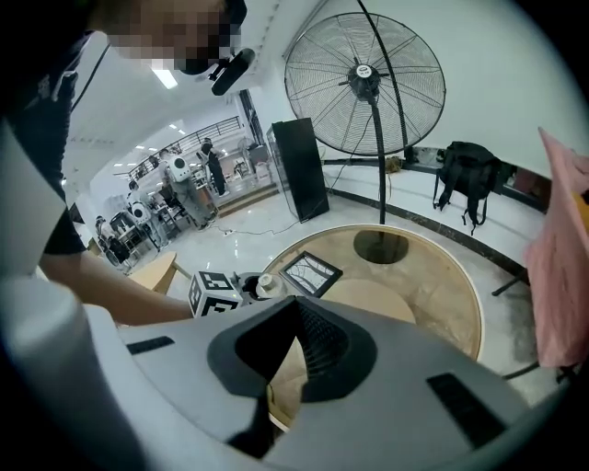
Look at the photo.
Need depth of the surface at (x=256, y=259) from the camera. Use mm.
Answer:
Close to 1305 mm.
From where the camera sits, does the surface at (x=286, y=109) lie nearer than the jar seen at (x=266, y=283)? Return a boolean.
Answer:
false
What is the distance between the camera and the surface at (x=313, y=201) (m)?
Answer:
About 1.579 m.
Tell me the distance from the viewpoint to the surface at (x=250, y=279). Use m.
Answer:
Maybe 0.324 m.
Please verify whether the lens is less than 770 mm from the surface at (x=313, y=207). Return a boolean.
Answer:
false
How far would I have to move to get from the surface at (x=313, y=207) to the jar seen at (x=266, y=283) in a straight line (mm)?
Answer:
approx 1400 mm
